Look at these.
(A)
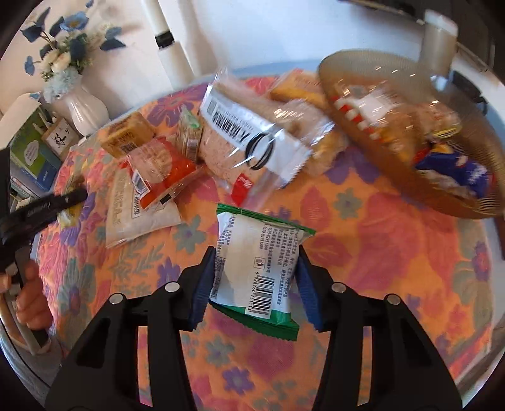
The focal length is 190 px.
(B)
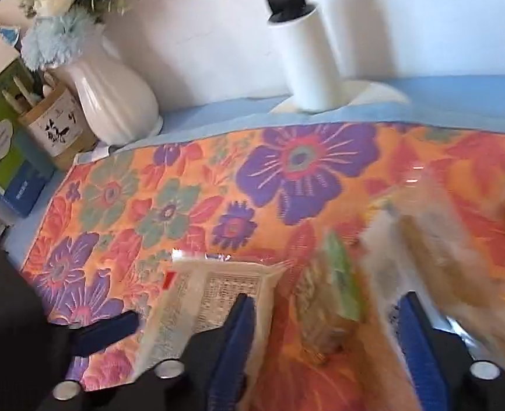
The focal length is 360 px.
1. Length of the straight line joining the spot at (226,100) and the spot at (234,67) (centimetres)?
5.5cm
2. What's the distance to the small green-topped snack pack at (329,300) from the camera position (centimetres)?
17.2cm
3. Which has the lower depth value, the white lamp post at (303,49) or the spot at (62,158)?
The white lamp post at (303,49)
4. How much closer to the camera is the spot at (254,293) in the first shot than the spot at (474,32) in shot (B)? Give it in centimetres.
17.4cm
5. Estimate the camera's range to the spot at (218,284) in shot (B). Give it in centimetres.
23.3cm
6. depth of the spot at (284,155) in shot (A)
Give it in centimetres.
14.9cm
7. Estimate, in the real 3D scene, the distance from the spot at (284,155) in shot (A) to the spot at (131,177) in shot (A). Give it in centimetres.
14.3cm
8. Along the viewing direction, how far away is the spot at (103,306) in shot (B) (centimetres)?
30.2cm
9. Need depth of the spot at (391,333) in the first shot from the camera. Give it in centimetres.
4.3cm
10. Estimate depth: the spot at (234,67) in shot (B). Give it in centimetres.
41.1cm
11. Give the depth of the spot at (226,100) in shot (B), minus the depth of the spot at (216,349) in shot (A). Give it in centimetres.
33.7cm
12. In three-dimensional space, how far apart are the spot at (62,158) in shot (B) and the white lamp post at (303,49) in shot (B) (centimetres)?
43.0cm
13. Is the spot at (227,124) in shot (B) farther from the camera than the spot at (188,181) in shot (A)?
Yes
